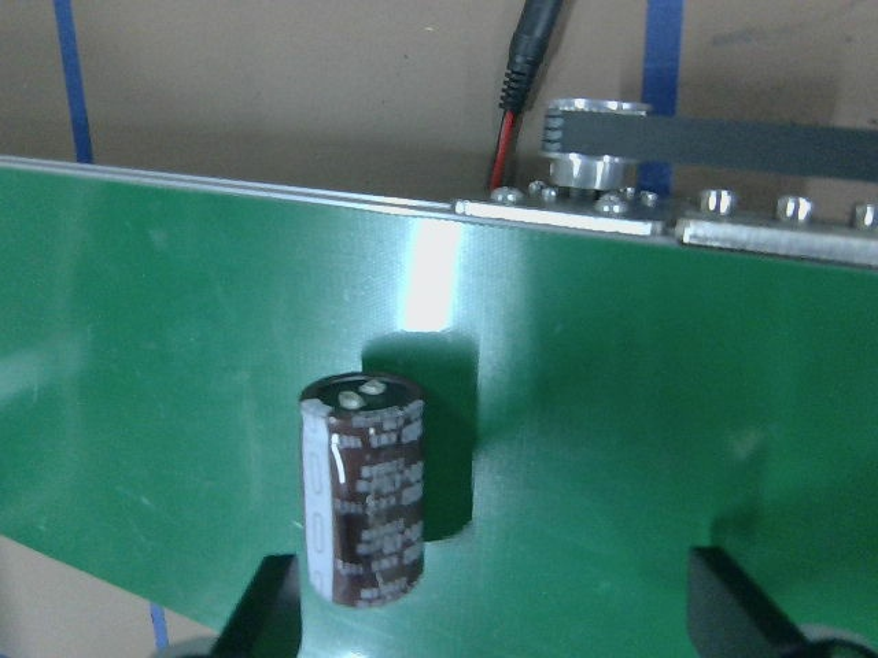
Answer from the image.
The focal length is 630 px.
In reality, the capacitor is 0.028 m wide.
In camera coordinates, the capacitor has a depth of 0.142 m.
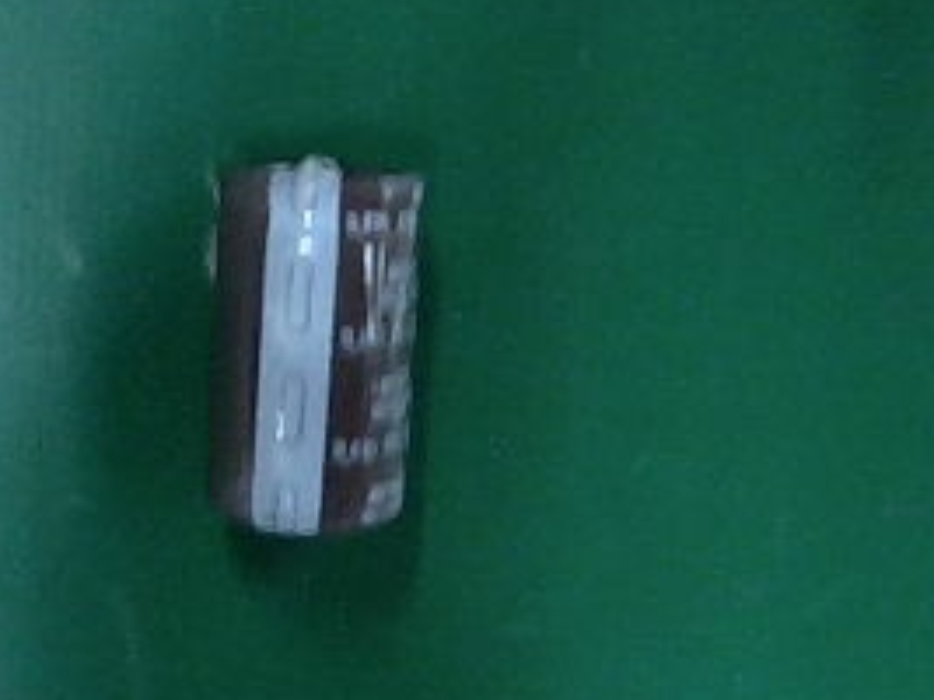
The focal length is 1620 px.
In camera coordinates, the capacitor has a depth of 0.245 m.
